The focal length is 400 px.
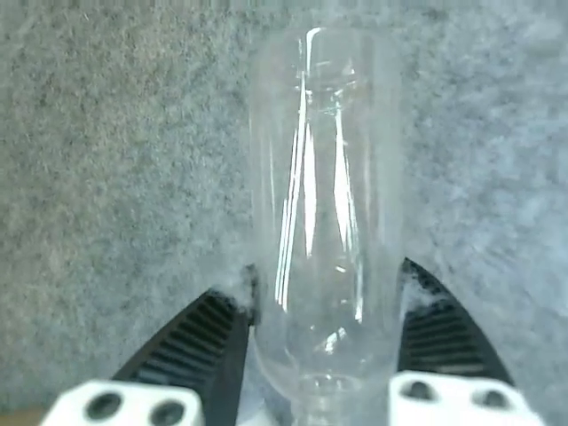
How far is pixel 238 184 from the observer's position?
0.139 meters

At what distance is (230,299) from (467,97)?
0.087 metres

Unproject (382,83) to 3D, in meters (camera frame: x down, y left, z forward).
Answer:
(-0.037, -0.029, 0.117)

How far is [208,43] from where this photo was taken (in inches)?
5.46

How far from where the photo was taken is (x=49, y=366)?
0.176 meters

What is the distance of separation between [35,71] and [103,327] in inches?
4.31

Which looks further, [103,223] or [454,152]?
[103,223]

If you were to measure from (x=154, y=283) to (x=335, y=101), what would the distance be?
0.312ft

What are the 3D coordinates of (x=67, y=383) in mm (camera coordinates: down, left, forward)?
(74, 93, 173)

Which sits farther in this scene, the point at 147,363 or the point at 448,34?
the point at 448,34

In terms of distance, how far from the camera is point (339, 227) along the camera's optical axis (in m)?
0.120

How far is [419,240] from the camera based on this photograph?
12.0 cm

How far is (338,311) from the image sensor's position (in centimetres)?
12.4

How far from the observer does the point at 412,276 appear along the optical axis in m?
0.109

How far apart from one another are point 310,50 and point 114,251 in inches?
4.16

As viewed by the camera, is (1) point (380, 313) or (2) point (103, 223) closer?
(1) point (380, 313)

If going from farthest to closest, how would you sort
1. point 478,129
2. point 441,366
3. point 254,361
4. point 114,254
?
point 114,254 > point 254,361 > point 478,129 > point 441,366

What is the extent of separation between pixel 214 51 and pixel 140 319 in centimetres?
10.4

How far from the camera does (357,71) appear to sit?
0.386 feet

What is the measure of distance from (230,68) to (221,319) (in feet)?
0.272

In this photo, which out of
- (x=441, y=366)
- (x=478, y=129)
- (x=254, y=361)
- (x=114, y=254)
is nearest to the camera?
(x=441, y=366)

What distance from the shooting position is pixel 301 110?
122 millimetres

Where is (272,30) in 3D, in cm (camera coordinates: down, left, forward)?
(-5.9, 0.4, 13.0)
